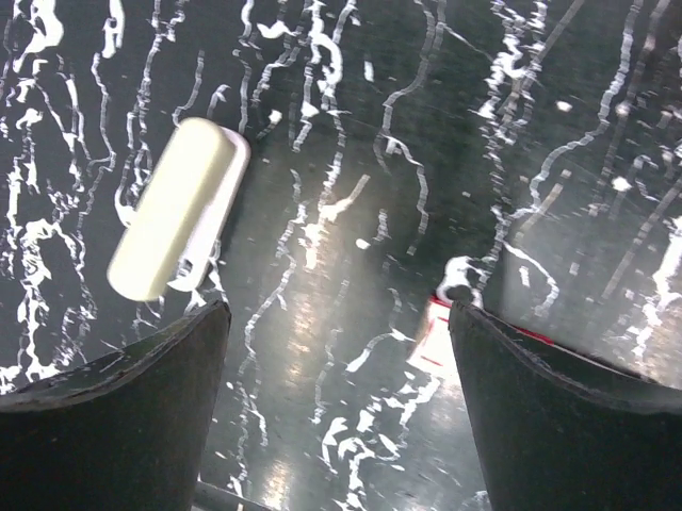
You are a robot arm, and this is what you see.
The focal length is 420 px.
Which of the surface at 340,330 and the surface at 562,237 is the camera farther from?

the surface at 340,330

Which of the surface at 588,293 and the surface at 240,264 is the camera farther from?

the surface at 240,264

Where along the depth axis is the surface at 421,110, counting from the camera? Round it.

22 centimetres

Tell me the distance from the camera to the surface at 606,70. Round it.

20 centimetres

